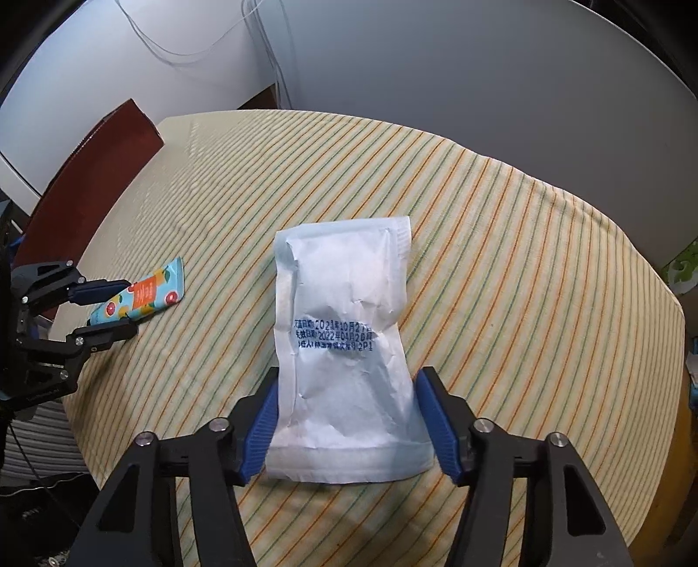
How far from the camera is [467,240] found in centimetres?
14.5

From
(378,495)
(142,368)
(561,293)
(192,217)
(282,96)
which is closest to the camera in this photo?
(378,495)

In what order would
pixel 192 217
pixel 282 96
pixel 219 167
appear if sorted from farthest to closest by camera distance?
pixel 282 96, pixel 219 167, pixel 192 217

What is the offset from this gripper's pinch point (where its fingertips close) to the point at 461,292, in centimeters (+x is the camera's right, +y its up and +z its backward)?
(5.7, 4.2, -0.5)

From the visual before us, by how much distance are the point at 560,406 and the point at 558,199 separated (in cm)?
14.6

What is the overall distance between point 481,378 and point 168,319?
195mm

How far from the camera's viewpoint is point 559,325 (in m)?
0.118

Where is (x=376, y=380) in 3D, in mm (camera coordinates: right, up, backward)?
(11, -33, -110)

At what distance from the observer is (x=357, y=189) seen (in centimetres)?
16.8

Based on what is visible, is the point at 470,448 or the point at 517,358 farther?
the point at 517,358

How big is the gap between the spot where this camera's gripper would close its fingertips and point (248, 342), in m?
0.060

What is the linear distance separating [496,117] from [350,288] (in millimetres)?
537

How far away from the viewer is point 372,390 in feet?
0.361

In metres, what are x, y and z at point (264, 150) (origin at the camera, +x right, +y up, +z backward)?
(-0.077, 0.136, -0.204)

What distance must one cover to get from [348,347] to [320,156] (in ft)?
0.505

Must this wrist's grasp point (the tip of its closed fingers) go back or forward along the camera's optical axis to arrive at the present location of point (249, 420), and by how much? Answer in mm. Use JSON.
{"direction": "back", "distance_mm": 49}

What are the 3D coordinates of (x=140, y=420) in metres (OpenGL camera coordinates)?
(-0.145, -0.081, -0.130)

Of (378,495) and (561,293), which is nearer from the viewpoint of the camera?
(378,495)

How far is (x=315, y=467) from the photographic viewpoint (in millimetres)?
102

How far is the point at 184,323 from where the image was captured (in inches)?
5.96

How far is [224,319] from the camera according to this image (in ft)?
0.483

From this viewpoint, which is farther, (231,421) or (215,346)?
(215,346)

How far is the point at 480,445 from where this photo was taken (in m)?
0.067

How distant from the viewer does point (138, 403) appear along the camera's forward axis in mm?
135

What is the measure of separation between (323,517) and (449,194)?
20.0 centimetres

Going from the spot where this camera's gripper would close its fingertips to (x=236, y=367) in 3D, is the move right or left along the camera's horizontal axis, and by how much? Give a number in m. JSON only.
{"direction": "left", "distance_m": 0.063}

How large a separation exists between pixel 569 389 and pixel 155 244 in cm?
31.6
